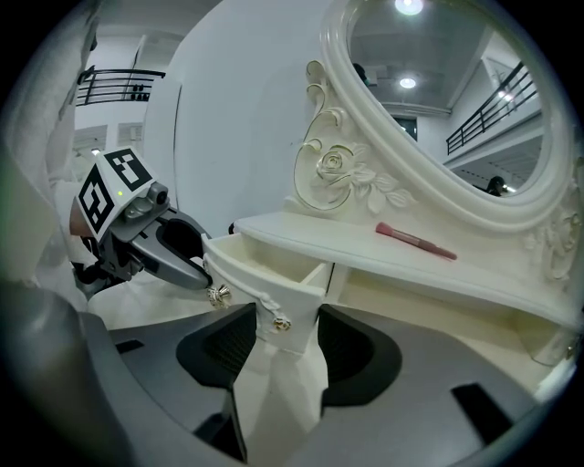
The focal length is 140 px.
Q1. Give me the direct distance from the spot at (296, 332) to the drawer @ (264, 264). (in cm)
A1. My estimate is 9.2 cm.

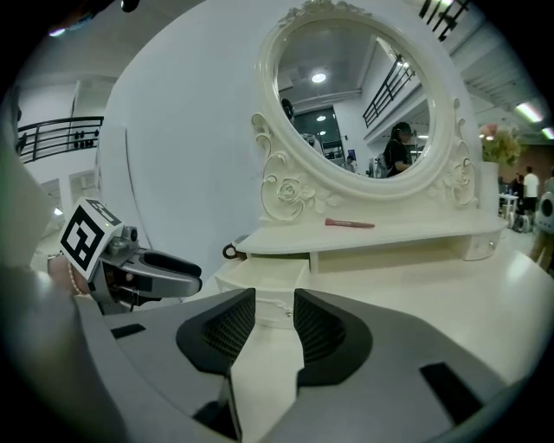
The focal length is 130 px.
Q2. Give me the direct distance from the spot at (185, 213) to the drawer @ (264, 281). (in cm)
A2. My estimate is 49.6 cm.

